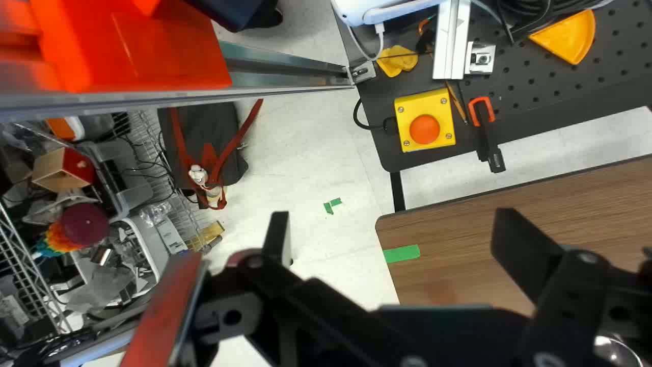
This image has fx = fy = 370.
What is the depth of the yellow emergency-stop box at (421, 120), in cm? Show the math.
Actual span ≈ 7.4 cm
Edges: (397, 125), (452, 116)
Span in pixels = √((452 - 397)² + (125 - 116)²) = 56 px
Depth = focal length × actual span / span in pixels = 370 × 7.4 / 56 = 48.9 cm
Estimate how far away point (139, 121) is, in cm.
145.0
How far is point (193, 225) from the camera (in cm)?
159.4
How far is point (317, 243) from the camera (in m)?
1.512
